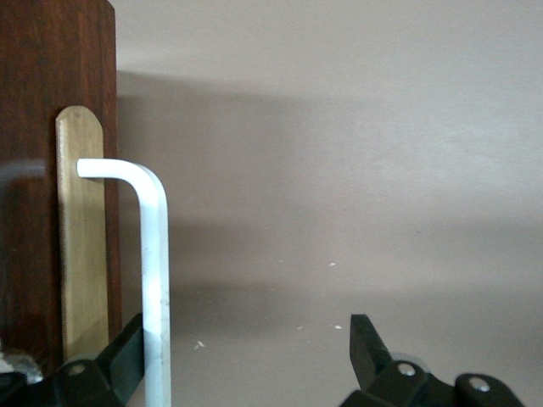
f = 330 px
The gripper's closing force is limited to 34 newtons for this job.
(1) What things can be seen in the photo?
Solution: A dark brown wooden panel, a pale wooden strip, a white bent bar, two black gripper fingers and a plain greyish surface.
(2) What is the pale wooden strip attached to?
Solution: The dark brown wooden panel
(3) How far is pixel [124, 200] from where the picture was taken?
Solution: Roughly 11.1 inches from the viewpoint.
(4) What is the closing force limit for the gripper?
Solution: The closing force limit is 34 newtons.
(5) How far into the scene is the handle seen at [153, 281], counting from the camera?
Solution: About 5.1 inches from the camera.
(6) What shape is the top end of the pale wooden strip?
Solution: Rounded
